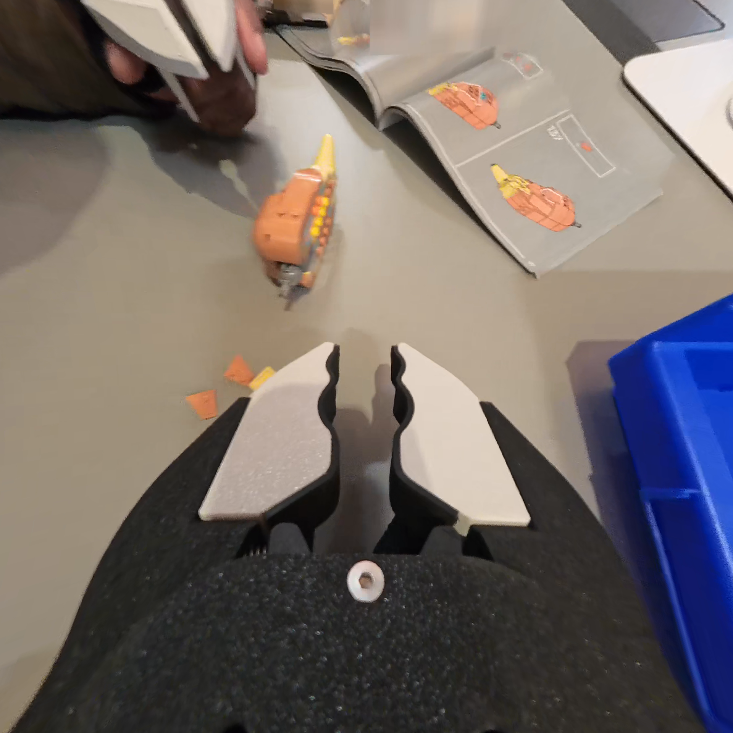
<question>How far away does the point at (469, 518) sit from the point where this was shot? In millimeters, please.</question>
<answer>Close to 64 mm.</answer>
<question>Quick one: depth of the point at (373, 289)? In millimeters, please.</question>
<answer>Depth: 205 mm.</answer>
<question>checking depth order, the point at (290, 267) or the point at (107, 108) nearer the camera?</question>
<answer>the point at (290, 267)</answer>
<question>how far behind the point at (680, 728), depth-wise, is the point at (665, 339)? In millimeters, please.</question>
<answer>About 92 mm.</answer>
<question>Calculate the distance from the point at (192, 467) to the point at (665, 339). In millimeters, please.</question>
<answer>Close to 184 mm.</answer>
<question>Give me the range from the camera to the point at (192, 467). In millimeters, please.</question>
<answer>I'd say 72 mm.</answer>
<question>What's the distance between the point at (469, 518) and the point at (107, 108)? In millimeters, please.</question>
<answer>It's about 369 mm.</answer>
